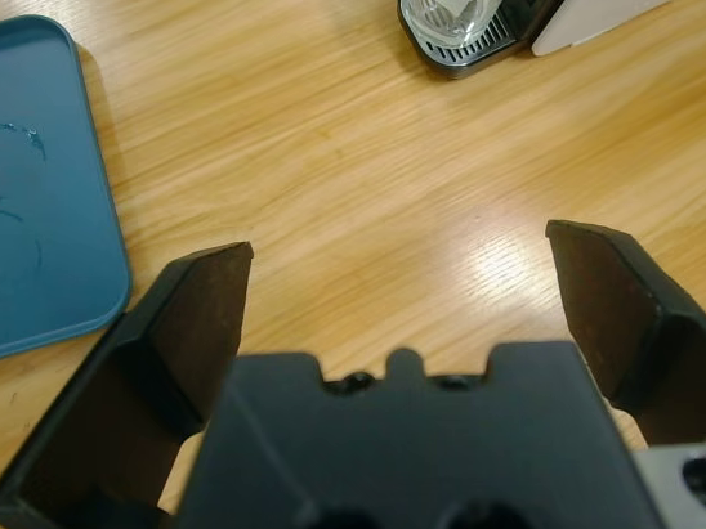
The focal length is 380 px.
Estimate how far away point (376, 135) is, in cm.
30.7
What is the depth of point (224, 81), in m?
0.29
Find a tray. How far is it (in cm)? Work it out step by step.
Pixel: (31, 183)
Endpoints: (52, 21), (52, 343)
Span in pixels = 343 - 21 = 322 px
Physical span ≈ 23.2 cm
Distance from the camera = focal length * physical span / span in pixels = 380 * 23.2 / 322 = 27.4 cm
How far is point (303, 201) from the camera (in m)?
0.29
